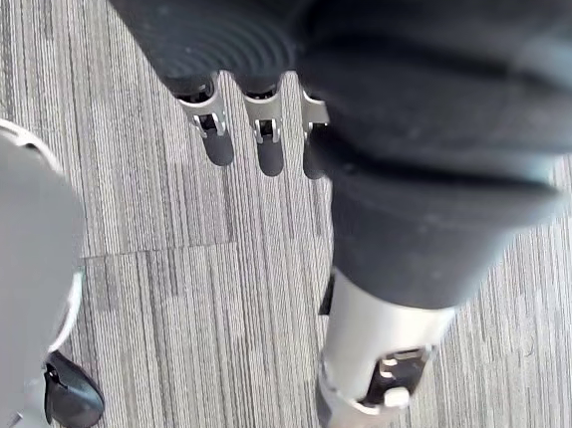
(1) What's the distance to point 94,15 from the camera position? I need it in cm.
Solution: 55.1
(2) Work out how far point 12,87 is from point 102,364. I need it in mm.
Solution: 461
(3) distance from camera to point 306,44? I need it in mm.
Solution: 54
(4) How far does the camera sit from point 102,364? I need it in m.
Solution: 0.513
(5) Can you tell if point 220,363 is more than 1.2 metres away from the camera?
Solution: no
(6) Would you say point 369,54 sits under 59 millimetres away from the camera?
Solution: yes
